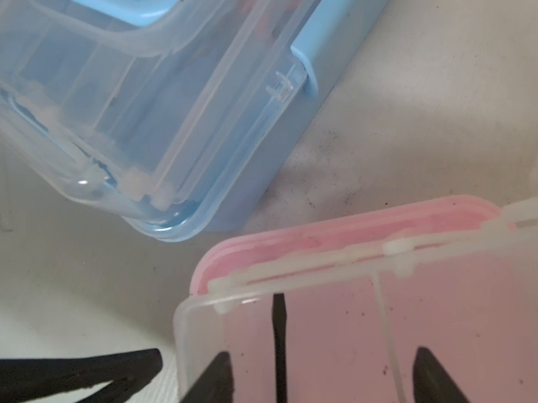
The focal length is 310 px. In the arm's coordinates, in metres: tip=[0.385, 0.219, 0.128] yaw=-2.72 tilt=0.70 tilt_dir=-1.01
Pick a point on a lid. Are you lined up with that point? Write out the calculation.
Lid: at (111, 35)
Where the gripper would land if lowered vertically: (333, 320)
Gap right in the picture: about -0.074 m
Gap up in the picture: about 0.108 m
Picture right, in the arm's axes = (cos(yaw), sin(yaw)) = (cos(-2.72), sin(-2.72)) = (-0.912, -0.409)
Picture up, in the arm's axes = (-sin(yaw), cos(yaw)) = (0.409, -0.912)
Move = gap right * picture right + gap up * picture up = -0.074 * (-0.912, -0.409) + 0.108 * (0.409, -0.912) = (0.112, -0.068) m
New position = tip + move = (0.385, 0.219) + (0.112, -0.068) = (0.497, 0.151) m
Distance to move = sqrt(0.112^2 + (-0.068)^2) = 0.131 m
Lined up (within 0.02 m)? 0.131 >= 0.02, so no
